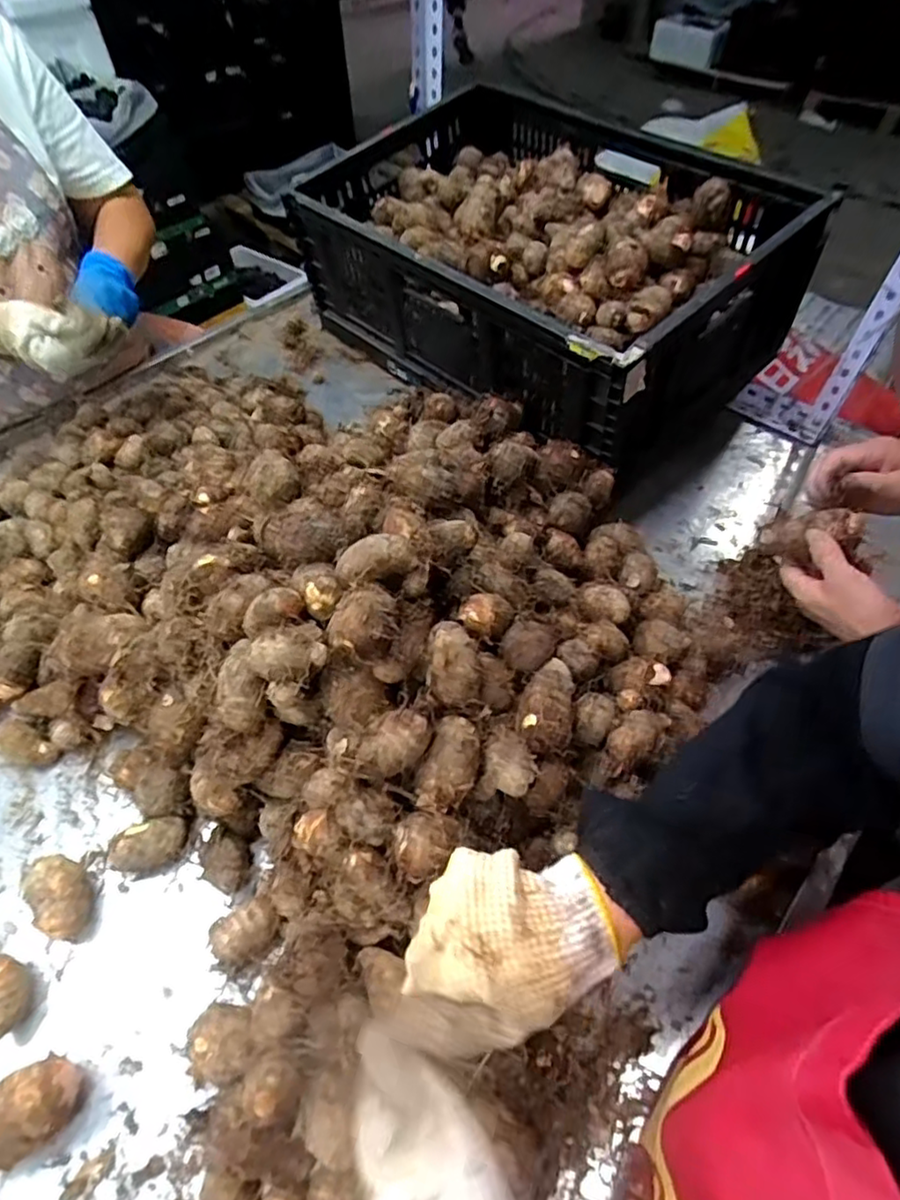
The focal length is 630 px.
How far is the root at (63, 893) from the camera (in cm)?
52.3
